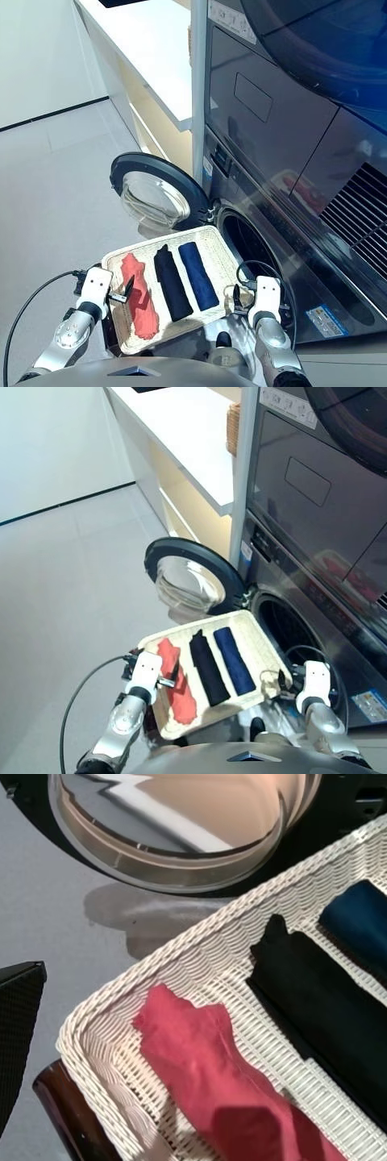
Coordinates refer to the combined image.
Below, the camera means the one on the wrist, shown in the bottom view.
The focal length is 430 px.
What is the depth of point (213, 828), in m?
0.437
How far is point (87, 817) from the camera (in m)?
0.444
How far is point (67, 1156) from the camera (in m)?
0.687
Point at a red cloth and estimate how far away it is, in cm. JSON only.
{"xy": [223, 1096], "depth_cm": 33.0}
